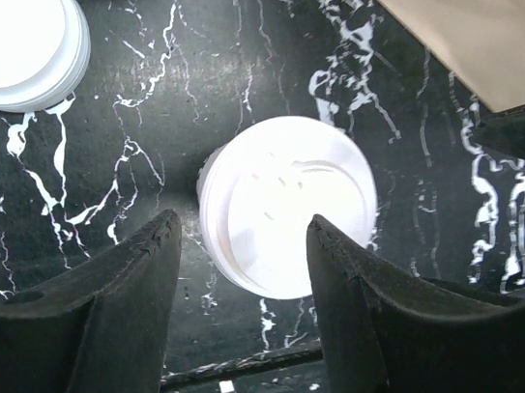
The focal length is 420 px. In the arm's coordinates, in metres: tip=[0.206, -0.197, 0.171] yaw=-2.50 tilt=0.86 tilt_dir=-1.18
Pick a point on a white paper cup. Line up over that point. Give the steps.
White paper cup: at (288, 174)
Where the gripper would land: (219, 208)
Error right in the picture ≈ 0.031 m
Error up in the picture ≈ 0.014 m
Picture right, in the arm's axes = (cos(yaw), sin(yaw)) = (cos(-2.50), sin(-2.50)) = (-0.801, -0.598)
Picture up, in the arm's axes = (-sin(yaw), cos(yaw)) = (0.598, -0.801)
Move = error right * picture right + error up * picture up = 0.031 * (-0.801, -0.598) + 0.014 * (0.598, -0.801) = (-0.016, -0.030) m
Goal = tip + move = (0.206, -0.197) + (-0.016, -0.030) = (0.190, -0.227) m
Distance to move = sqrt((-0.016)^2 + (-0.030)^2) = 0.034 m
Lined up before moving (within 0.02 m)? 0.034 >= 0.02, so no
